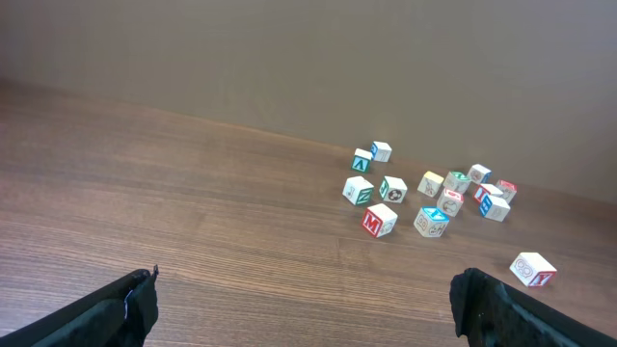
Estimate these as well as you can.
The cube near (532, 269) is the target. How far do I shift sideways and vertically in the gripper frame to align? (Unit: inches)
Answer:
right 10.9 inches / down 8.0 inches
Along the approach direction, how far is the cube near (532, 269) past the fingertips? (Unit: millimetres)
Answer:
223 millimetres
